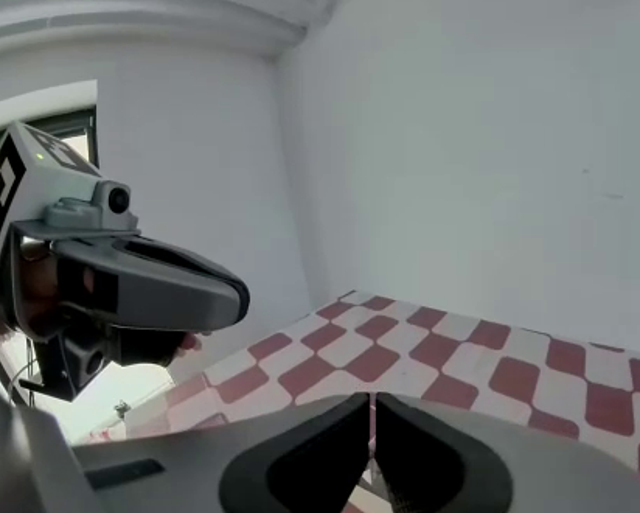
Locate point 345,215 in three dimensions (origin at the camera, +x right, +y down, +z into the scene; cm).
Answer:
(13.6, -22.7, 127.8)

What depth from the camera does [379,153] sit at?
102.6 centimetres

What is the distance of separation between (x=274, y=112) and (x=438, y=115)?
105.8 centimetres

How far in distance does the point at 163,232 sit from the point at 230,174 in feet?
1.53

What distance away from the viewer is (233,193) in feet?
4.34

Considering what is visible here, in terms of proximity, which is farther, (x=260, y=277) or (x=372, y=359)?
(x=260, y=277)

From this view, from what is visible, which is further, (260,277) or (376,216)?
(260,277)

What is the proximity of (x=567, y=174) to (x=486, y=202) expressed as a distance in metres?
0.32

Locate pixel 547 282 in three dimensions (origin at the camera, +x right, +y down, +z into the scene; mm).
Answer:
(866, 85, 634)

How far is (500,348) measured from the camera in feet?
0.96

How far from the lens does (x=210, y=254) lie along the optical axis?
1.26 meters

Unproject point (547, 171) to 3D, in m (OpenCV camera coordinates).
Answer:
(0.769, -0.324, 0.560)

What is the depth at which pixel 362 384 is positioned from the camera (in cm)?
31.4

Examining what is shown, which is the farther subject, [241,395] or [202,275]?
[241,395]

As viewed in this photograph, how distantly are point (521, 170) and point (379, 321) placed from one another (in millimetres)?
759

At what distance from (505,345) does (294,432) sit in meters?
0.41

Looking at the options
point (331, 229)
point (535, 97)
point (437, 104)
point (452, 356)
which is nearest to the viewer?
point (452, 356)

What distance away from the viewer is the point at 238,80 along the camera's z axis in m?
1.24

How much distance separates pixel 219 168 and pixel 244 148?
19.8 cm

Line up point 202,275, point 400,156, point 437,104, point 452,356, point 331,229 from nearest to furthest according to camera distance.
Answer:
point 202,275
point 452,356
point 437,104
point 400,156
point 331,229

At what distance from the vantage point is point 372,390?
0.30m

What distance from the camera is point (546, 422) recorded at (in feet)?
0.50

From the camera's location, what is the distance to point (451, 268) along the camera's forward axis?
92.4 centimetres
